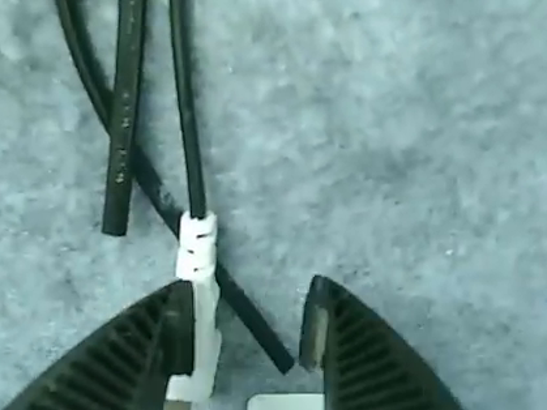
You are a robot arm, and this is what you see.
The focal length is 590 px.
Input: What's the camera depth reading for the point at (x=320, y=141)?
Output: Approx. 124 mm.
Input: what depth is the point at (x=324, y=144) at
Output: Approx. 125 mm.
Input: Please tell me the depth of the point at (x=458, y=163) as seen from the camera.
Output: Approx. 129 mm.
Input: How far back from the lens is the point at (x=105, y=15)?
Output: Approx. 111 mm.
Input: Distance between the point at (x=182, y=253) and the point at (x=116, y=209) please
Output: Approx. 19 mm.
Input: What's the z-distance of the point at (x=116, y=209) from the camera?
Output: Approx. 122 mm.
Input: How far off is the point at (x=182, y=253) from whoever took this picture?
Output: Approx. 132 mm.
